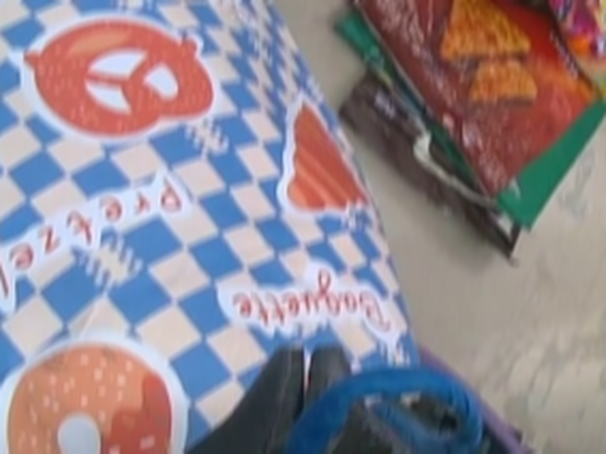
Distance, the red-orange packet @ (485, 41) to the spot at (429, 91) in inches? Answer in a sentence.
I'd say 2.0 inches.

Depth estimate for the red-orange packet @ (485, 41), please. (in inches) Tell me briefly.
Estimated at 21.3 inches.

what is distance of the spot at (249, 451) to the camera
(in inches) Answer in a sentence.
The spot at (249, 451) sits about 3.8 inches away.

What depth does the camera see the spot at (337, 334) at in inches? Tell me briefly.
Roughly 8.7 inches from the viewpoint.

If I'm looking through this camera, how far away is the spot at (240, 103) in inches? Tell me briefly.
Maybe 10.1 inches.

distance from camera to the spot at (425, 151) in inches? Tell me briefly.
Somewhere near 22.1 inches.

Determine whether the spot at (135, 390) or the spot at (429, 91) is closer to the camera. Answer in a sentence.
The spot at (135, 390) sits closer.

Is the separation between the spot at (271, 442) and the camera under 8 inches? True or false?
True.

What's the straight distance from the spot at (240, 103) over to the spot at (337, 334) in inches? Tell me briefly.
Estimated: 3.2 inches.

